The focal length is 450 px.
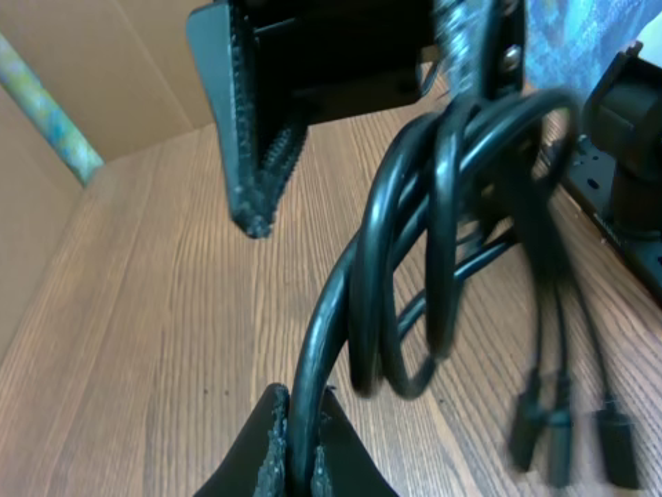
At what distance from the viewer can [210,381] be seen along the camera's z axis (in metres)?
0.465

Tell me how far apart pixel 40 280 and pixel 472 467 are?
0.683 metres

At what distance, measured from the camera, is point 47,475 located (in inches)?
17.41

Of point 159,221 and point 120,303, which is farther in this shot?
point 159,221

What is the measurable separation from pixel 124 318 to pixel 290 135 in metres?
0.487

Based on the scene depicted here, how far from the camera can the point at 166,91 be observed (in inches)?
32.94

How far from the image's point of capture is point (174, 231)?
2.210ft

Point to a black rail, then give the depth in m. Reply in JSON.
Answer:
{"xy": [650, 258], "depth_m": 0.384}

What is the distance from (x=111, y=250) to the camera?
0.691m

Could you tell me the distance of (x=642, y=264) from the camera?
38.7 cm

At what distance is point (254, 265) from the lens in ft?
1.857

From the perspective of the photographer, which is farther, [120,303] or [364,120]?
[364,120]

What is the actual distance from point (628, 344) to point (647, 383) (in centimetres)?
3.3

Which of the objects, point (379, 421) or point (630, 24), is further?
point (630, 24)

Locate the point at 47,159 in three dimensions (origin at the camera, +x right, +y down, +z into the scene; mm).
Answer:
(-525, -165, 796)

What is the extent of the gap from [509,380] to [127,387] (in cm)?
39.6

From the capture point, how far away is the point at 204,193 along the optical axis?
0.719 m

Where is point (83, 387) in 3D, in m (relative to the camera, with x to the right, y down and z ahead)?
(-0.293, 0.164, 0.511)
